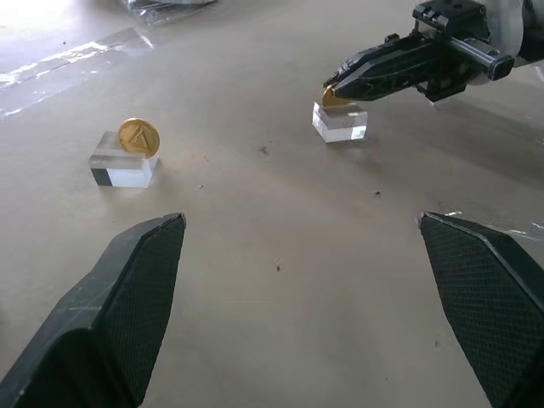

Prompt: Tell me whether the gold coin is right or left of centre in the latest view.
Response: Left.

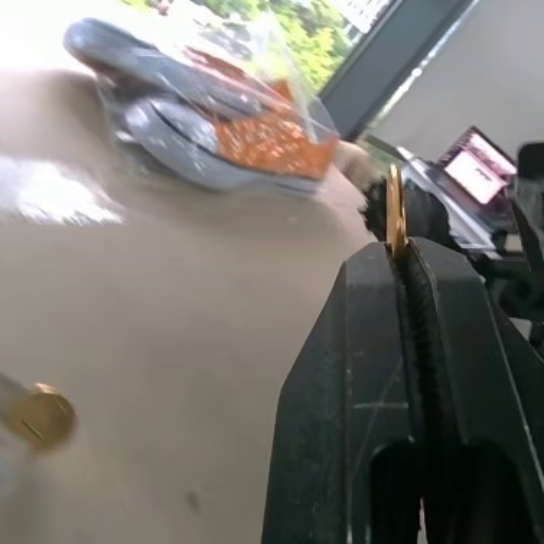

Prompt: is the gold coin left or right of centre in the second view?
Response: Left.

